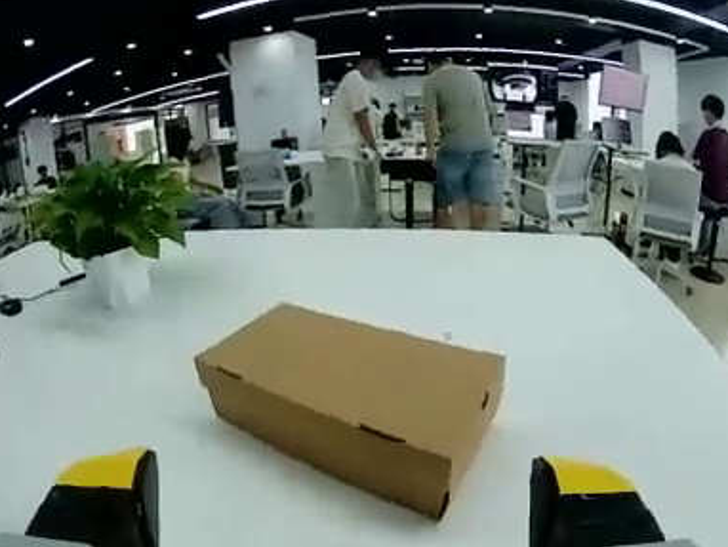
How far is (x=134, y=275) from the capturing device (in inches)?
29.56

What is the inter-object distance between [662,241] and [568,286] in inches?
92.87

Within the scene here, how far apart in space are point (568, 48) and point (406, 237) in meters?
6.843

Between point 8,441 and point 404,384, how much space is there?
0.528 metres

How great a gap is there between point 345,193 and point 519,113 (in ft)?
5.599

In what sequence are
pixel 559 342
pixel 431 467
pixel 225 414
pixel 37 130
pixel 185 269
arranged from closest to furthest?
pixel 431 467, pixel 225 414, pixel 559 342, pixel 185 269, pixel 37 130

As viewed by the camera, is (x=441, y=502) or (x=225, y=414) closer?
(x=441, y=502)

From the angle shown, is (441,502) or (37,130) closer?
(441,502)

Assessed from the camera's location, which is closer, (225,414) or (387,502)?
(387,502)

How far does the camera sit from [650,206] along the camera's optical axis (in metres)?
2.352

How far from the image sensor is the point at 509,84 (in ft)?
10.195

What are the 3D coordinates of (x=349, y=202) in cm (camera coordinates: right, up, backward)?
(-11.9, 61.4, -346.2)

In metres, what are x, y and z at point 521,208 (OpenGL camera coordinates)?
(1.080, 0.441, -2.581)

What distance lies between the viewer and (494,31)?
5.503 metres

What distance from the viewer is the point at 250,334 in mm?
454

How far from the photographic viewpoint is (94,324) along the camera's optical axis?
0.666 m

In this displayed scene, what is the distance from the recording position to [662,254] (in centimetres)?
269.5

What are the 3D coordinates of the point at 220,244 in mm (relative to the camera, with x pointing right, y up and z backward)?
(-423, 86, -1132)

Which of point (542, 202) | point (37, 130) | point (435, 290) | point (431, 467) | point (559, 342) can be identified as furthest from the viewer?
point (37, 130)

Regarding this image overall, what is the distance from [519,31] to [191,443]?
705.0 centimetres

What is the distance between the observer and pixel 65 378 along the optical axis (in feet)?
1.633

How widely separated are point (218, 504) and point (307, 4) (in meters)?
5.537

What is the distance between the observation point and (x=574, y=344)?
0.554 metres
